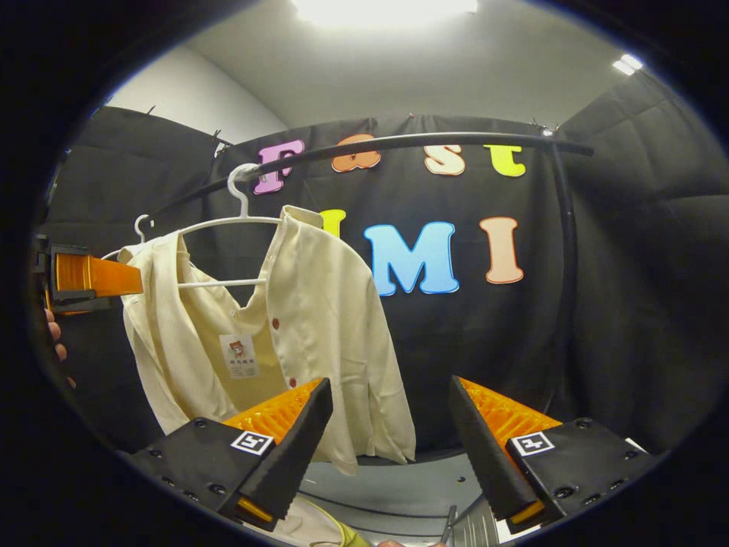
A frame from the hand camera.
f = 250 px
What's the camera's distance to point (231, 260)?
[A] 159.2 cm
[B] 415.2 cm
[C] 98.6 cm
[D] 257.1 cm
[C]
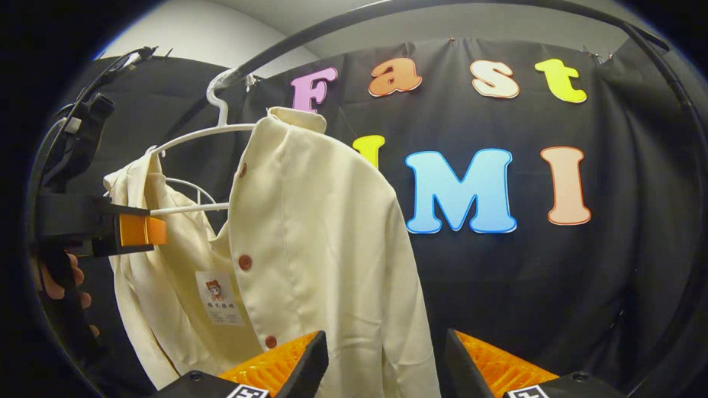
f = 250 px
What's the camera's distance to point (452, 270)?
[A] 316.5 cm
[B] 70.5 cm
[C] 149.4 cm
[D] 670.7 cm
[B]
